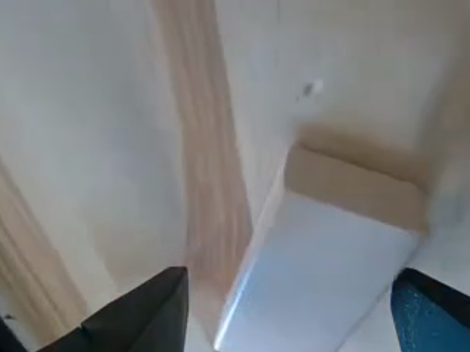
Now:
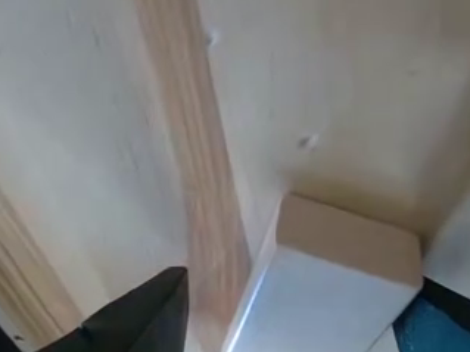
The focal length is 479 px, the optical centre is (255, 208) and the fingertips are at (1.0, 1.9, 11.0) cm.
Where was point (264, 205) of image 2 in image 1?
[268, 161]
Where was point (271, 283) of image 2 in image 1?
[275, 240]
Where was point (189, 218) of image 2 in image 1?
[189, 180]
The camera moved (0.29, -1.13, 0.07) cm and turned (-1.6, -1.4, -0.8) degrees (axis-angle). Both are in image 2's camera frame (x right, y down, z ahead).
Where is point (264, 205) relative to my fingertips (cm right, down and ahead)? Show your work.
In image 1: (268, 161)
Lens distortion: small
Corrected for the turn = (268, 161) rotated by (1.6, 1.4, 0.8) degrees = (281, 148)
Shift in y = 148 - 205 = -57 px
Pixels from centre = 148 - 208 = -60 px
Depth = (focal length * move down - pixels from centre * move ahead) / shift = (479 * (-1.13) - (-60) * 0.07) / (-57) = (-541.27 - (-4.2)) / (-57) = -537.07 / (-57) = 9.4 cm
Right of the camera = (x - centre x) * depth / focal length = (264 - 255) * 9.4 / 479 = 0.2 cm
Down from the camera = (y - centre y) * depth / focal length = (205 - 208) * 9.4 / 479 = -0.1 cm
Offset = (right, down, depth) - fingertips = (0.2, -0.1, 9.4) - (1.0, 1.9, 11.0) = (-0.8, -2.0, -1.6) cm
Between the fingers? no
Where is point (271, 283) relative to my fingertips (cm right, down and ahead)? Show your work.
In image 1: (275, 240)
Lens distortion: small
Corrected for the turn = (275, 240) rotated by (1.6, 1.4, 0.8) degrees = (286, 227)
Shift in y = 227 - 283 = -56 px
Pixels from centre = 227 - 208 = 19 px
Depth = (focal length * move down - pixels from centre * move ahead) / shift = (479 * (-1.13) - 19 * 0.07) / (-56) = (-541.27 - 1.33) / (-56) = -542.6 / (-56) = 9.7 cm
Right of the camera = (x - centre x) * depth / focal length = (271 - 255) * 9.7 / 479 = 0.3 cm
Down from the camera = (y - centre y) * depth / focal length = (283 - 208) * 9.7 / 479 = 1.5 cm
Offset = (right, down, depth) - fingertips = (0.3, 1.5, 9.7) - (1.0, 1.9, 11.0) = (-0.7, -0.4, -1.3) cm
Between the fingers? yes
